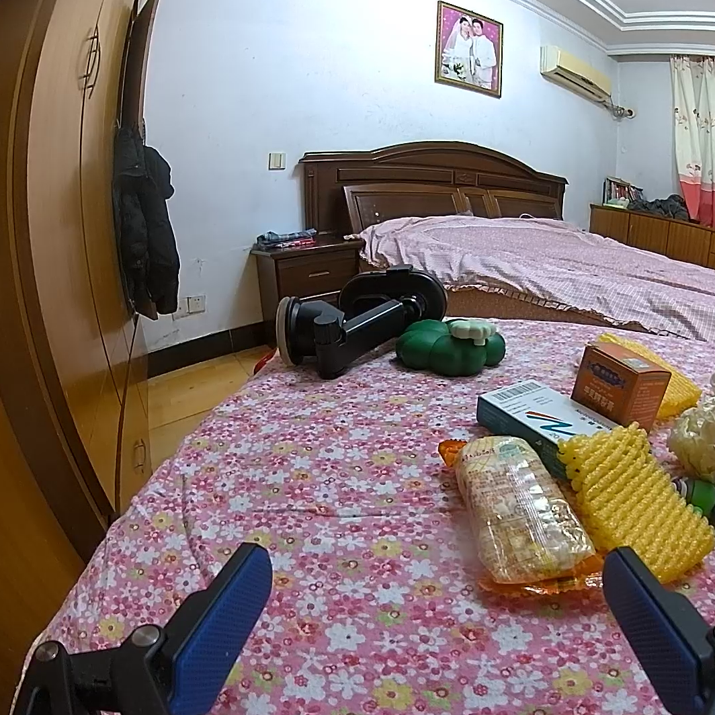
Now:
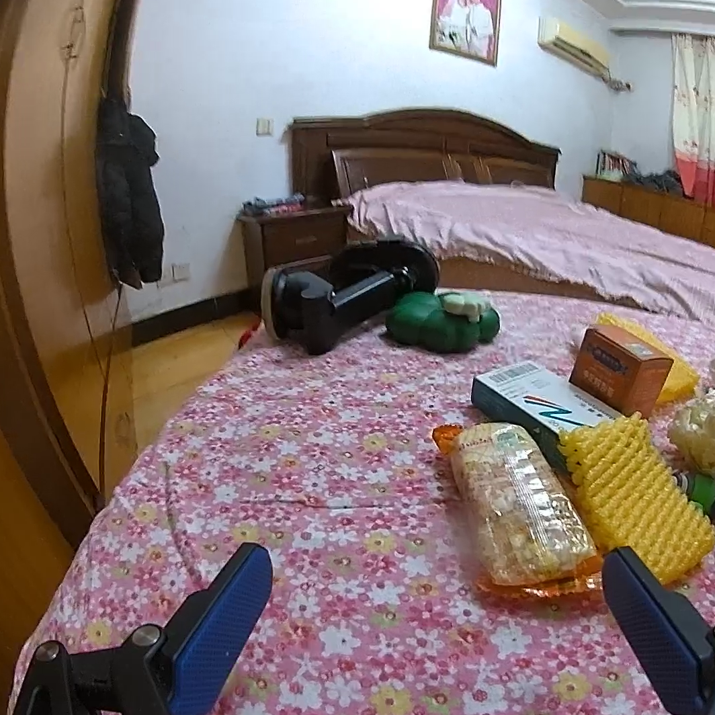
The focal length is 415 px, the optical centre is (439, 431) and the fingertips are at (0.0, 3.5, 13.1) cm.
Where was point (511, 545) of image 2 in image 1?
[511, 546]
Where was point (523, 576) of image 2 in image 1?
[523, 575]
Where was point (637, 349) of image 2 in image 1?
[634, 363]
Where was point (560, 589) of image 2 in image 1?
[559, 587]
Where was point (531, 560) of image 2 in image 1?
[531, 560]
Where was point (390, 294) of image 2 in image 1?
[400, 322]
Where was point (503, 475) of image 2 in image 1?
[504, 482]
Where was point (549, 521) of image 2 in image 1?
[548, 523]
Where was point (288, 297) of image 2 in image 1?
[301, 325]
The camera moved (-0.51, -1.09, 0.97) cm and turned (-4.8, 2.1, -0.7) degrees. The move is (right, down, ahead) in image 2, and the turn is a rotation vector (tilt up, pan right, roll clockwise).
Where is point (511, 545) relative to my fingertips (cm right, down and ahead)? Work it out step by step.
In image 1: (511, 546)
Lens distortion: small
Without the rotation = (511, 546) rotated by (4.8, -2.1, 0.7) degrees = (493, 510)
Disparity in y = 510 − 545 = -35 px
Pixels from centre = 510 − 431 = 79 px
Depth = (focal length × move down − pixels from centre × move ahead) / disparity = (415 × (-1.09) − 79 × 0.97) / (-35) = (-452.35 − 76.63) / (-35) = -528.98 / (-35) = 15.1 cm
Right of the camera ≈ 2.7 cm
Down from the camera ≈ 4.3 cm
Offset = (right, down, depth) − fingertips = (2.7, 4.3, 15.1) − (0.0, 3.5, 13.1) = (2.7, 0.8, 2.0) cm
Between the fingers? no
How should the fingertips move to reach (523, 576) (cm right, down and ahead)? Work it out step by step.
In image 1: (523, 575)
Lens distortion: small
Without the rotation = (523, 575) rotated by (4.8, -2.1, 0.7) degrees = (504, 537)
Disparity in y = 537 − 576 = -39 px
Pixels from centre = 537 − 431 = 106 px
Depth = (focal length × move down − pixels from centre × move ahead) / disparity = (415 × (-1.09) − 106 × 0.97) / (-39) = (-452.35 − 102.82) / (-39) = -555.17 / (-39) = 14.2 cm
Right of the camera ≈ 3.1 cm
Down from the camera ≈ 5.3 cm
Offset = (right, down, depth) − fingertips = (3.1, 5.3, 14.2) − (0.0, 3.5, 13.1) = (3.1, 1.8, 1.1) cm
Between the fingers? no
